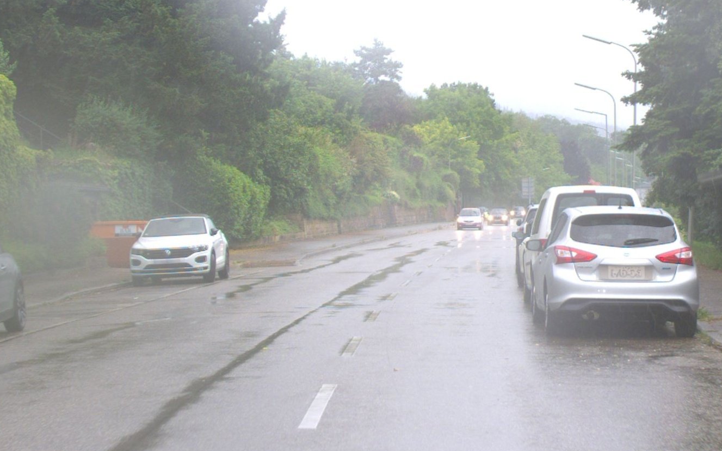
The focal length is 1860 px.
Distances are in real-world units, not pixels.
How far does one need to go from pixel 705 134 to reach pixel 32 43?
29.3 meters

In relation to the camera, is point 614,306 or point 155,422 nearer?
point 155,422

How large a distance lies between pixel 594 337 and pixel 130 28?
42354mm

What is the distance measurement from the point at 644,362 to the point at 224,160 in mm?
43499

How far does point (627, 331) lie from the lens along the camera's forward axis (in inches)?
841

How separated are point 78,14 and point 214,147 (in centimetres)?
638

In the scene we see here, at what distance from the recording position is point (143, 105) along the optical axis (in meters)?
63.0

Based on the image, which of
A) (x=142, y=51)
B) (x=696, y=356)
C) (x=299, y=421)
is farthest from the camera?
(x=142, y=51)

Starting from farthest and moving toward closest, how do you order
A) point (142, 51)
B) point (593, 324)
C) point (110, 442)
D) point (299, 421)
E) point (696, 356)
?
point (142, 51)
point (593, 324)
point (696, 356)
point (299, 421)
point (110, 442)

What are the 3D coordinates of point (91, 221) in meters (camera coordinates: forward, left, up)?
(43.95, 6.34, 0.09)

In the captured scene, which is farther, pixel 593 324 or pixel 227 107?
pixel 227 107

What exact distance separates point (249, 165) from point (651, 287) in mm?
44040

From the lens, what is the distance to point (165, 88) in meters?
64.4

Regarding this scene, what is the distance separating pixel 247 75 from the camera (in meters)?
64.5

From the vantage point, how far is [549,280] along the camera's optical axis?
80.5ft

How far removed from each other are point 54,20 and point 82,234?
19266 millimetres

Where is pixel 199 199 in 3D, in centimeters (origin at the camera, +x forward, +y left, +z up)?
(6380, 551, 88)

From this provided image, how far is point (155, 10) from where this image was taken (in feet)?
207

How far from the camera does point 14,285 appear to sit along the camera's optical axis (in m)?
22.6

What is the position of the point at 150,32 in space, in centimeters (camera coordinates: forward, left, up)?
(6366, 715, 652)

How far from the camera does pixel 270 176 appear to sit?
68.1m

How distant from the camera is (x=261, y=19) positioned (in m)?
67.3

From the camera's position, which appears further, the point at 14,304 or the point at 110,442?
the point at 14,304
